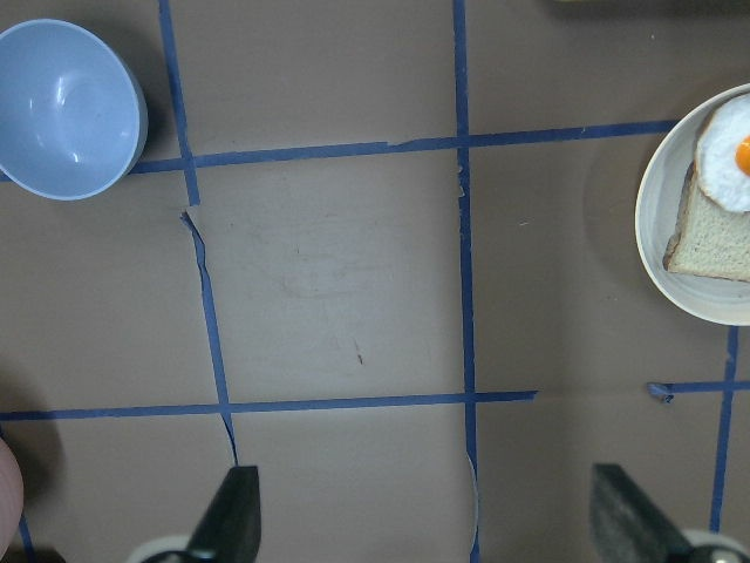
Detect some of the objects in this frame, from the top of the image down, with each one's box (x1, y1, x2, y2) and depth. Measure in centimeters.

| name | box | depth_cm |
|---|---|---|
| light blue bowl | [0, 19, 148, 199] | 46.0 |
| white plate | [635, 84, 750, 325] | 47.1 |
| fried egg | [696, 94, 750, 212] | 42.7 |
| bread slice | [663, 165, 750, 282] | 45.2 |
| pink object | [0, 440, 23, 558] | 52.7 |

